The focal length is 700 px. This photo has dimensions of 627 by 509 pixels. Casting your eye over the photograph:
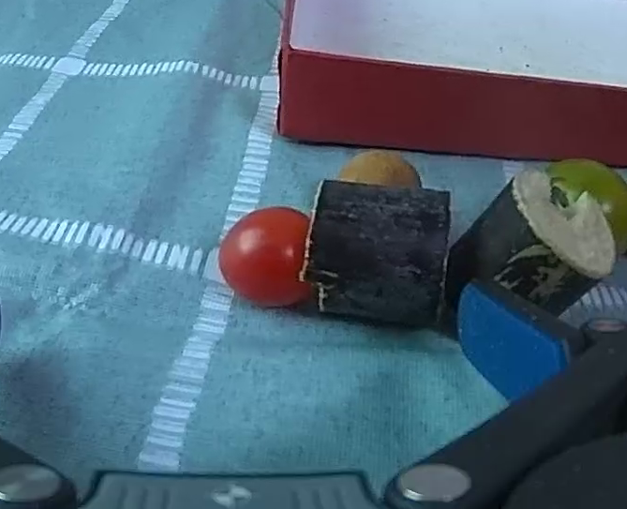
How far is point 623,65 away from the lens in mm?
312

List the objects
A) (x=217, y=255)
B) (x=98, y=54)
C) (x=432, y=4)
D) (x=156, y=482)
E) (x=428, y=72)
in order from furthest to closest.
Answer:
(x=432, y=4) → (x=98, y=54) → (x=428, y=72) → (x=217, y=255) → (x=156, y=482)

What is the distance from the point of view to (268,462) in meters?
0.141

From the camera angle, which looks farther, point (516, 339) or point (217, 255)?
point (217, 255)

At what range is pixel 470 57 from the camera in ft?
0.986

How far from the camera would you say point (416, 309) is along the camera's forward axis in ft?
0.551

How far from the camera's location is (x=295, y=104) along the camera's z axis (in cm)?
23.0

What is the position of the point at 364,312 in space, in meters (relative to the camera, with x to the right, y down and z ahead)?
(0.012, 0.014, 0.171)

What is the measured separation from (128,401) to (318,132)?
122 mm

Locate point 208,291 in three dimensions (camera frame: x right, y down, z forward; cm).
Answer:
(-2.7, 1.0, 18.4)

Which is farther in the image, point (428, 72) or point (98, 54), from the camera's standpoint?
point (98, 54)

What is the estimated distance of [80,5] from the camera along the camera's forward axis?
0.322 metres

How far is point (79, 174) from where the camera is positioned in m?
0.217

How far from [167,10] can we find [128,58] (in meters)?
0.054

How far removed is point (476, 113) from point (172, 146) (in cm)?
10.4

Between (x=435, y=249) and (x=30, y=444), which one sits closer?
(x=30, y=444)

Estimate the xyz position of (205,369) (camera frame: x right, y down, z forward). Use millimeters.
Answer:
(-24, 27, 161)

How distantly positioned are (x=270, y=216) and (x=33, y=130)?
111 millimetres

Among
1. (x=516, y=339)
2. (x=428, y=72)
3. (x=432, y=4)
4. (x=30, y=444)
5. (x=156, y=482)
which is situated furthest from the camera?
(x=432, y=4)

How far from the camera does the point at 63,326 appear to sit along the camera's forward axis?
0.545 ft

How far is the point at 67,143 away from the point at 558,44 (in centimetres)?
23.6

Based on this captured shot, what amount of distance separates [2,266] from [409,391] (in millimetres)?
112

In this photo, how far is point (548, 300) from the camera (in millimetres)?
161
